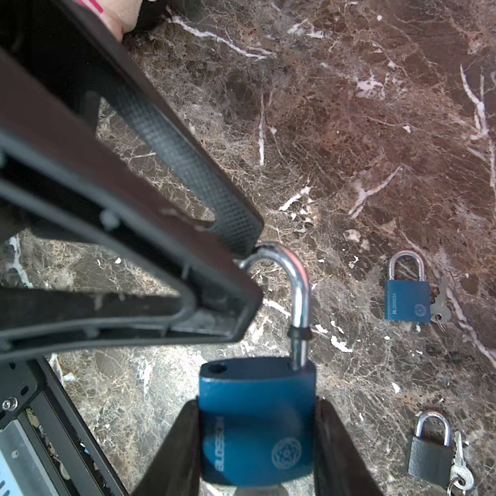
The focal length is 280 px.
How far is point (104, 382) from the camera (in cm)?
30.1
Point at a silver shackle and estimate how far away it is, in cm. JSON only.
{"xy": [272, 252], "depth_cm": 8.9}
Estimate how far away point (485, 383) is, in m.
0.241
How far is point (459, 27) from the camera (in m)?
0.302
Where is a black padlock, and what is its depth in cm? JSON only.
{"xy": [432, 457], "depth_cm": 22.9}
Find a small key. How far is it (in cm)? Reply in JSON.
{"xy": [459, 472], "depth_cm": 23.2}
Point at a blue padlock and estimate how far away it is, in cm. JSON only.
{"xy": [407, 295], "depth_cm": 25.1}
